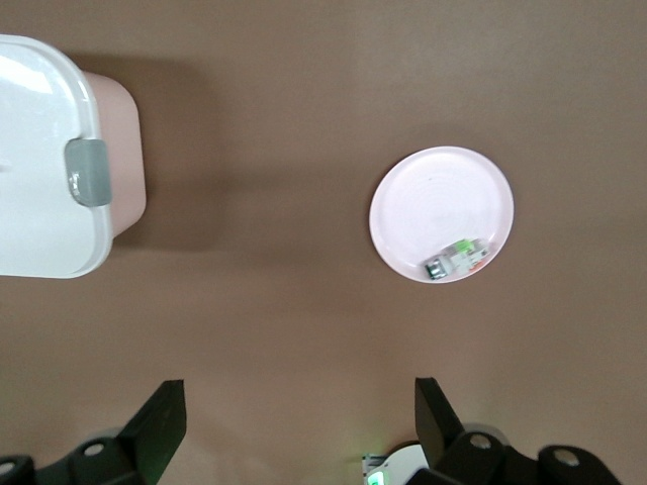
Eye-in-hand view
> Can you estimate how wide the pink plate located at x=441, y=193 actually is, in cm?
18.8 cm
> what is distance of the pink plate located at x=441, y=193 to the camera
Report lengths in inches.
20.3 in
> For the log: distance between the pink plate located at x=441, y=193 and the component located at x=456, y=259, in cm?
8.9 cm
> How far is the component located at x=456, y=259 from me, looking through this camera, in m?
0.510 m
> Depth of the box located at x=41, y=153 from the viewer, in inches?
15.0 in
